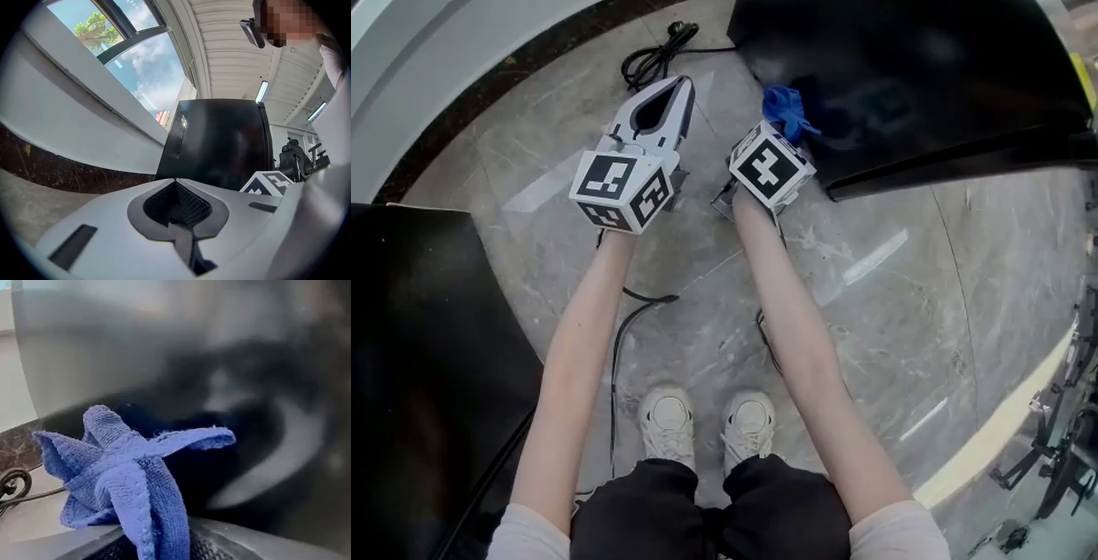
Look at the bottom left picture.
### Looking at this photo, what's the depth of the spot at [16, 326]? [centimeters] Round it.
16cm.

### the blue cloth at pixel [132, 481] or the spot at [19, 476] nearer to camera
The blue cloth at pixel [132, 481].

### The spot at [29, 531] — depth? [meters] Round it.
0.14m.

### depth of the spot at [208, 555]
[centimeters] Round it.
7cm.

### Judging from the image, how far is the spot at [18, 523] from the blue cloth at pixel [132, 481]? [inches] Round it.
9in.

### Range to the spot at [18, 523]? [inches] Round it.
6in.

